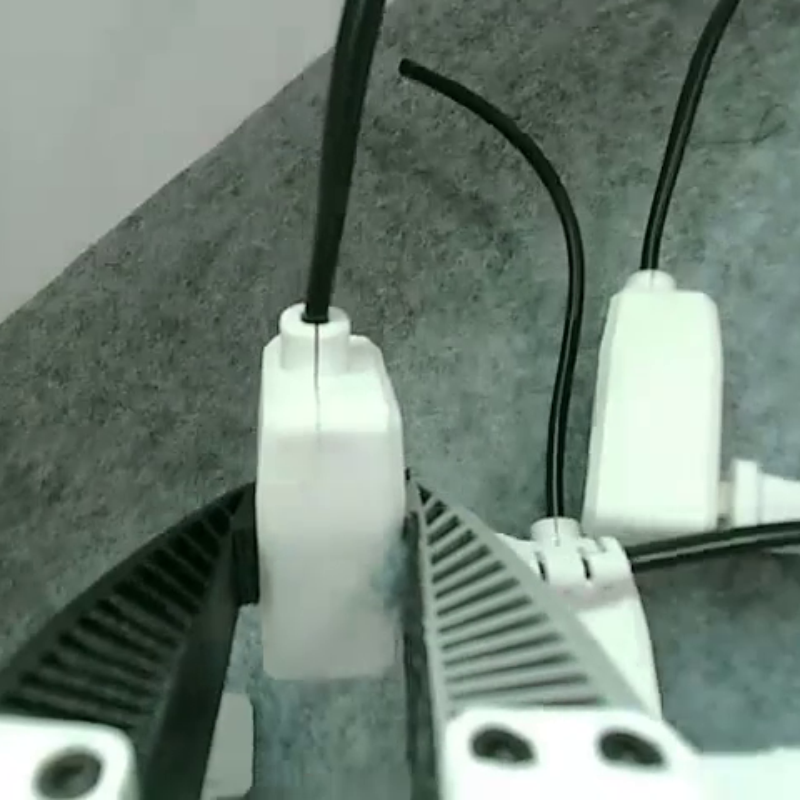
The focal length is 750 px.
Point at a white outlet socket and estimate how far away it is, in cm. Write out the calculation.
Position in the image: (327, 484)
Endpoints: (255, 491), (404, 491)
Apparent size = 404 - 255 = 149 px
Real size: about 2.3 cm
Distance from the camera = focal length * real size / apparent size = 750 * 2.3 / 149 = 11.6 cm
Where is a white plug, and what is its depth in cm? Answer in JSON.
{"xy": [770, 502], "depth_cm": 12.4}
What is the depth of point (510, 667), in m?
0.09
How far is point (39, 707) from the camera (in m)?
0.08
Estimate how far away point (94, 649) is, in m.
0.09
